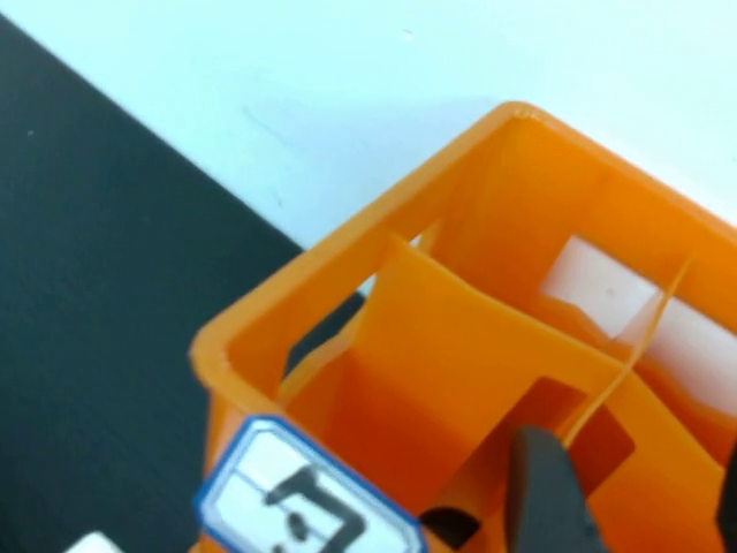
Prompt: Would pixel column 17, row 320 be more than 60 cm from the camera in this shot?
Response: no

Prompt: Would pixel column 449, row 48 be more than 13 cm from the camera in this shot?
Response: yes

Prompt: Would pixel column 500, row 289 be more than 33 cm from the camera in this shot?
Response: no

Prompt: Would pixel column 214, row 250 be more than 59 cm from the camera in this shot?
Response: no

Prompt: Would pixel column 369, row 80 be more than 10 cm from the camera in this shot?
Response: yes

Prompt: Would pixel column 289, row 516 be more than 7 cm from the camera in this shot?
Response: yes

